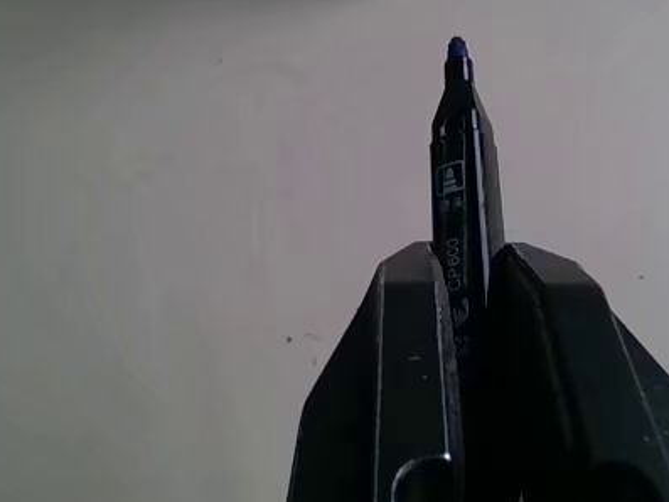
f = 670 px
The depth at the marker located at (459, 169) is 9.6 centimeters.
Pixel (236, 234) and pixel (236, 69) sit about 7.2 centimeters from each other.
When pixel (246, 310) and pixel (437, 314) are compared by distance to the camera, the closer is pixel (437, 314).
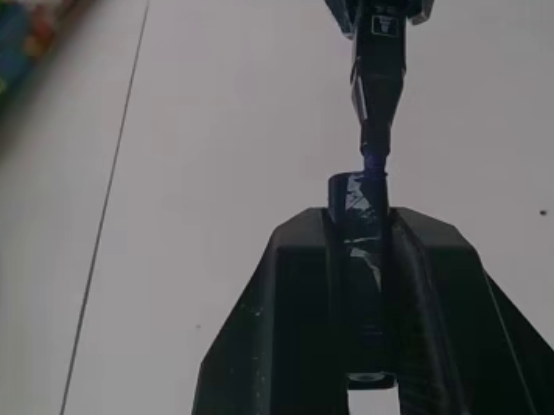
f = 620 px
The depth at the cap located at (357, 199) is 9.7 centimeters.
Pixel (73, 380) and the cap located at (357, 199) sit about 19.0 centimeters from each other.
When pixel (73, 380) and the marker located at (374, 87) are compared by distance to the camera, the closer is the marker located at (374, 87).
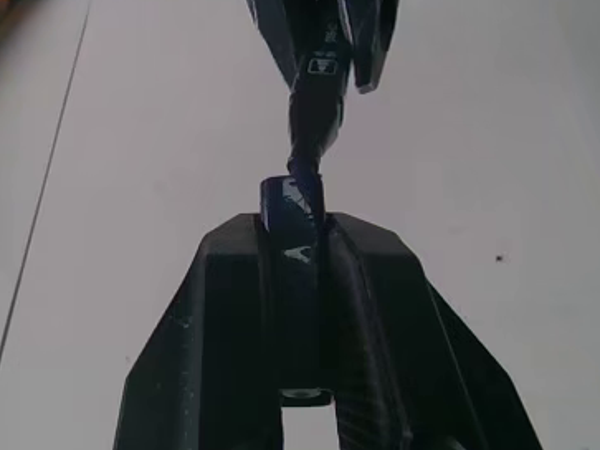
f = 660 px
The depth at pixel (410, 371) is 6.6 centimeters.
Pixel (410, 371) and the cap located at (293, 220) sit about 3.4 centimeters from each other.
When pixel (78, 128) and the cap located at (293, 220) are compared by distance to the camera, the closer is the cap located at (293, 220).
